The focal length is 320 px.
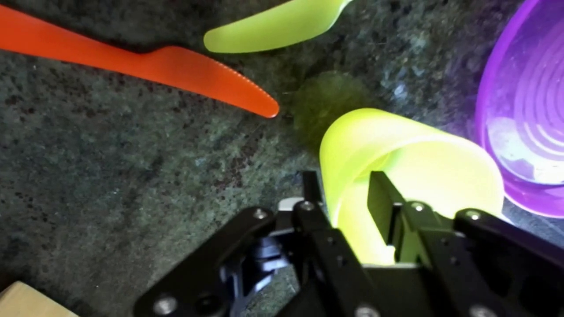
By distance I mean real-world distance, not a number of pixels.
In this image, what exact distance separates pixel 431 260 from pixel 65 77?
20.3 cm

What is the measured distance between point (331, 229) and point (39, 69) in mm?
184

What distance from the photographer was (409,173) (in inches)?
8.03

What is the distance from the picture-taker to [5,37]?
6.61 inches

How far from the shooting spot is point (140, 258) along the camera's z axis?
0.238 metres

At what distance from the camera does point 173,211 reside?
0.225 metres

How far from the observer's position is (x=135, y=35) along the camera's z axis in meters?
0.178

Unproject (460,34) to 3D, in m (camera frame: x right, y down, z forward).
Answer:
(0.106, -0.076, 0.195)

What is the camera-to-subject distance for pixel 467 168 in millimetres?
148

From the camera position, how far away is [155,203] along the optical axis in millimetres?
221

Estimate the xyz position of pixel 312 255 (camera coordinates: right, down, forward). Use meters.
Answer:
(0.008, 0.027, 0.093)

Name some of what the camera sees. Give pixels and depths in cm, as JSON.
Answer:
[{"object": "green cup", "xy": [423, 176], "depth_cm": 19.0}]

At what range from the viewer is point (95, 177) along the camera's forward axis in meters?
0.209

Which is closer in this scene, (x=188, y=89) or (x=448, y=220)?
(x=448, y=220)

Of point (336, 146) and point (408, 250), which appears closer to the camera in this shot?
point (408, 250)

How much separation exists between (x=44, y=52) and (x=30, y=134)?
0.053 m

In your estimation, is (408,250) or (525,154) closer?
(408,250)

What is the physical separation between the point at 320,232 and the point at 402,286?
28mm
